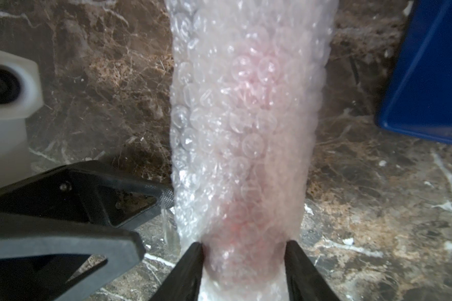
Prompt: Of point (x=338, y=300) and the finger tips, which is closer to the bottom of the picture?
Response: Point (x=338, y=300).

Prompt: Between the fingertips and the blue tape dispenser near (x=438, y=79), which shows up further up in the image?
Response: The blue tape dispenser near (x=438, y=79).

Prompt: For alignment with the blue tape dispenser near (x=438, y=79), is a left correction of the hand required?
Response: no

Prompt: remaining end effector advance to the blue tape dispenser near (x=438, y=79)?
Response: Approx. 0.025 meters.

